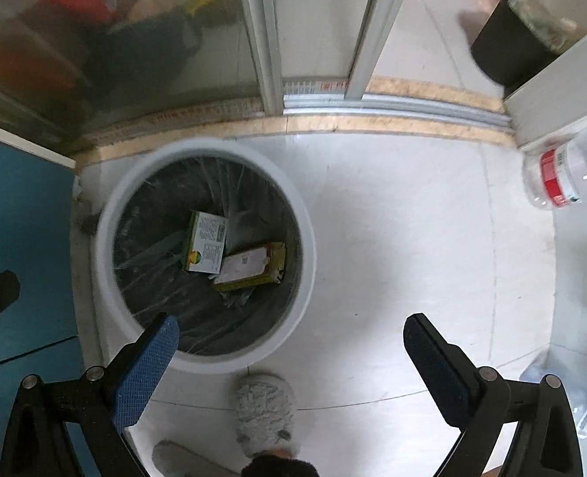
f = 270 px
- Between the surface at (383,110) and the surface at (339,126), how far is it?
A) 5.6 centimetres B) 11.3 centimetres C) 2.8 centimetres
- B) 11.3 centimetres
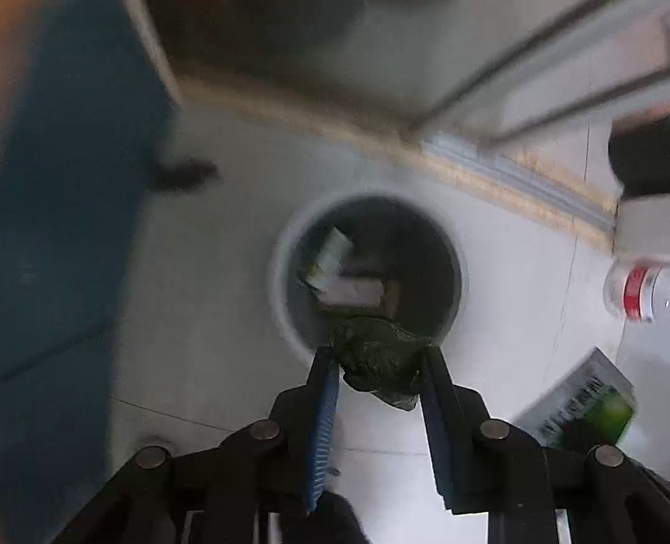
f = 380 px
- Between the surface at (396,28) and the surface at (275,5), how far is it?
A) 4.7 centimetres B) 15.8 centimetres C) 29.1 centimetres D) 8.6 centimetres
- B) 15.8 centimetres
